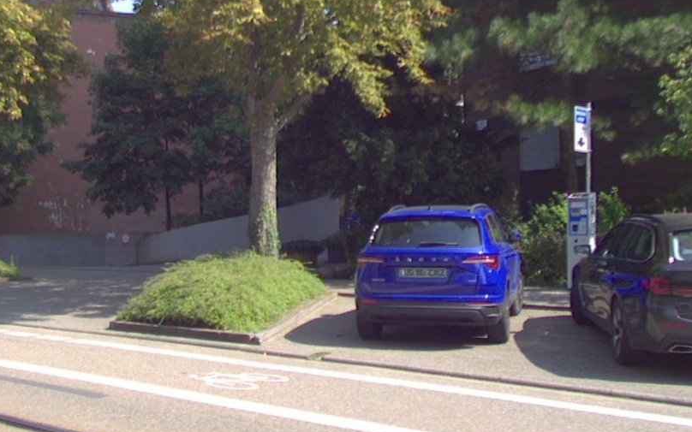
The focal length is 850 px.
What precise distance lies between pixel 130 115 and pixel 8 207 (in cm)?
709

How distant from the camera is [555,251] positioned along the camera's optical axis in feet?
53.6

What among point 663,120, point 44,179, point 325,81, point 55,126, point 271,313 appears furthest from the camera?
point 44,179

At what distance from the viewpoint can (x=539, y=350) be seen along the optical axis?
951cm

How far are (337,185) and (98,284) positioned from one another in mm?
6185

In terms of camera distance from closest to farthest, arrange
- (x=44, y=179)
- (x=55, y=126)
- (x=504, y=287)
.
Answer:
(x=504, y=287) < (x=55, y=126) < (x=44, y=179)

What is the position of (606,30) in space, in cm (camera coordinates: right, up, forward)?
(488, 343, 1691)

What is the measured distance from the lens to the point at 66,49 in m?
21.3

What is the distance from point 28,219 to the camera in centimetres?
4309

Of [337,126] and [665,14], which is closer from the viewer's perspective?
[665,14]

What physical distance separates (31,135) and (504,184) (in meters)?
21.4

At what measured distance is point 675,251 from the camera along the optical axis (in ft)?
26.7

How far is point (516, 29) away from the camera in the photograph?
626 inches

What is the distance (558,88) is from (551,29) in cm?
245

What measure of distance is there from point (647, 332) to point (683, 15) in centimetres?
877

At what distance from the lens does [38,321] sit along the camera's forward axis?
1273cm

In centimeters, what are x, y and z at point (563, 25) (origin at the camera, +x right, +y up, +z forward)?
(384, 333, 1589)

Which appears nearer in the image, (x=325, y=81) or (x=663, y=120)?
(x=325, y=81)

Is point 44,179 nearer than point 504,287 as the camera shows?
No

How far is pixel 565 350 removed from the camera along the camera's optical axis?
9610mm

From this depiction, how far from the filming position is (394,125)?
19.1m

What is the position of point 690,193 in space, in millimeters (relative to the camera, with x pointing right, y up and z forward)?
(7012, 441, 18608)

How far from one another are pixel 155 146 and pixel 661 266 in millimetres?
26974
